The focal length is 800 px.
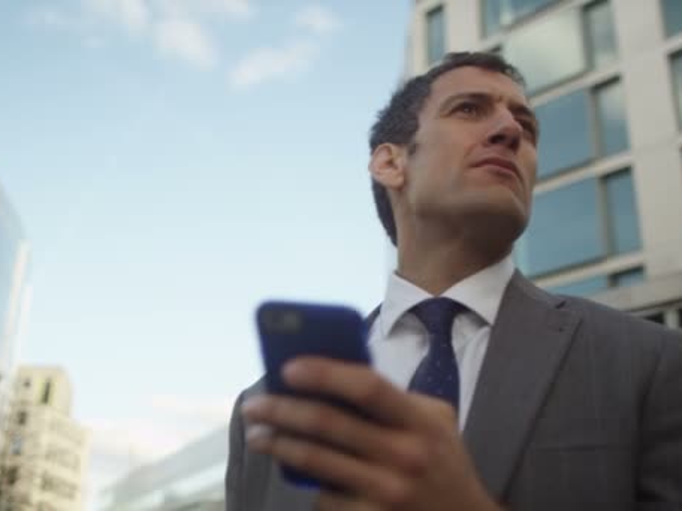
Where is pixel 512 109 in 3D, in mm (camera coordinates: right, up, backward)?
(589, 502, -2759)

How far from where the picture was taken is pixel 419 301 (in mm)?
2411

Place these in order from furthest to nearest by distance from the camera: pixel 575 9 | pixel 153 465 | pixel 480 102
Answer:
pixel 153 465 > pixel 575 9 > pixel 480 102

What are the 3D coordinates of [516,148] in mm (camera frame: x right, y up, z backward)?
(554, 337, -2529)

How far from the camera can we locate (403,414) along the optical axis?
3.39 ft

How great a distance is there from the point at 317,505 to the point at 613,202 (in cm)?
2072

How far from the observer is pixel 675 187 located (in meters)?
19.6

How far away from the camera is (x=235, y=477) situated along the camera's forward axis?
7.80ft

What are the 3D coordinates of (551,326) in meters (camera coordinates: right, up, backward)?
(0.55, -0.19, -2.12)

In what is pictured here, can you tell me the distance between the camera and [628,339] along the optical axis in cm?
202

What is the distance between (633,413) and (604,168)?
20339 mm

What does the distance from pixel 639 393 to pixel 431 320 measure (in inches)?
23.8

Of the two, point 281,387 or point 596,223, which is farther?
point 596,223

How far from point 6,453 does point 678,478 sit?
4616 cm

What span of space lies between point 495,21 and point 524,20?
1163mm

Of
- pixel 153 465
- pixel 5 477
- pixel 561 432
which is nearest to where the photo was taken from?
pixel 561 432

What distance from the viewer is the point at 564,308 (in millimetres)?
2202

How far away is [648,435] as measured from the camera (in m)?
1.84

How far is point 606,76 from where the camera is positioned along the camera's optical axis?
21806 millimetres

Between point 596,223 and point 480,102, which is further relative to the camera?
point 596,223

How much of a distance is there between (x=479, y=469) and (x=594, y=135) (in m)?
21.2

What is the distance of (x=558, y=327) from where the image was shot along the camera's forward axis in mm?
2108

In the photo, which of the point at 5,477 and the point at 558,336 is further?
the point at 5,477
